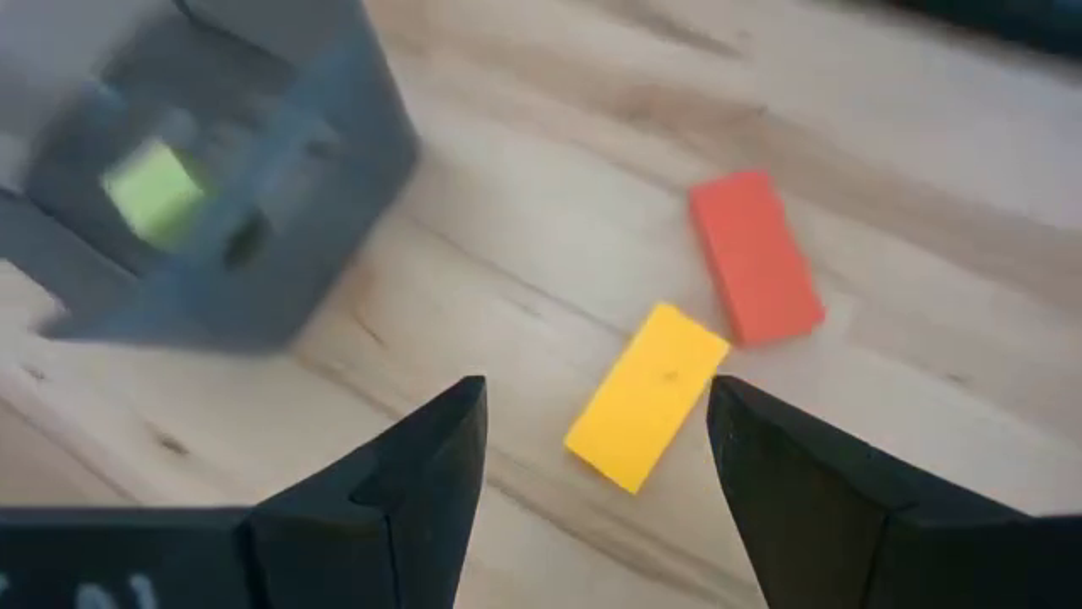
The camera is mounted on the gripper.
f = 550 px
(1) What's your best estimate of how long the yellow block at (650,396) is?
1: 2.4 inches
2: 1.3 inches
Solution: 1: 2.4 inches
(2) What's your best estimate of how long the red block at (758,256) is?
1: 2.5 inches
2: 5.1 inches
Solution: 1: 2.5 inches
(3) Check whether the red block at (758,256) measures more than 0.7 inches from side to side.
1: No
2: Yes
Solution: 2: Yes
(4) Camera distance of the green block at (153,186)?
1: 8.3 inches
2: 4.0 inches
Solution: 1: 8.3 inches
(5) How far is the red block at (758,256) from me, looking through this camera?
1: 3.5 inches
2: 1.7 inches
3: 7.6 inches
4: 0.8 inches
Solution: 3: 7.6 inches
